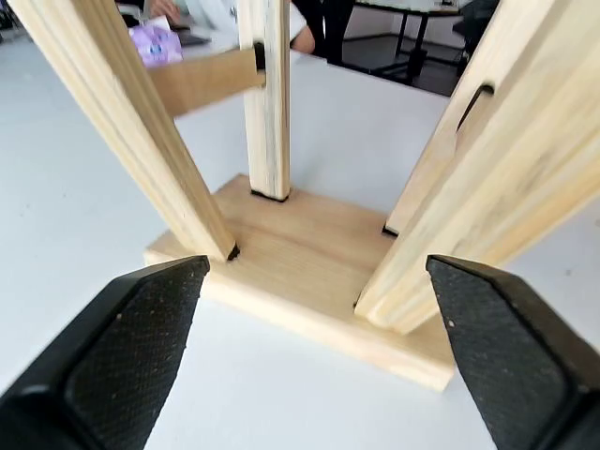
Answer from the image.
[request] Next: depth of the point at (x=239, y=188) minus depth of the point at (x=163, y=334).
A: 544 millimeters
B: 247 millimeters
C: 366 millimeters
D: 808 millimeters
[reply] B
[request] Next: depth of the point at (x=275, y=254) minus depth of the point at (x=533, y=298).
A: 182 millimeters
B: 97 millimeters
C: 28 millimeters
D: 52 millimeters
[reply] A
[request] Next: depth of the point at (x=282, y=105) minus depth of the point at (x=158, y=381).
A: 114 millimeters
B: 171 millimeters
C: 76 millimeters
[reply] B
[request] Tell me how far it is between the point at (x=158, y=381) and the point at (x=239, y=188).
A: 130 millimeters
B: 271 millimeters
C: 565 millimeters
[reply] B
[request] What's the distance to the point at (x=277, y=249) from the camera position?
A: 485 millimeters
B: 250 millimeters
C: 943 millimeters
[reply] B
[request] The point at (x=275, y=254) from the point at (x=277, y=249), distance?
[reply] 6 millimeters
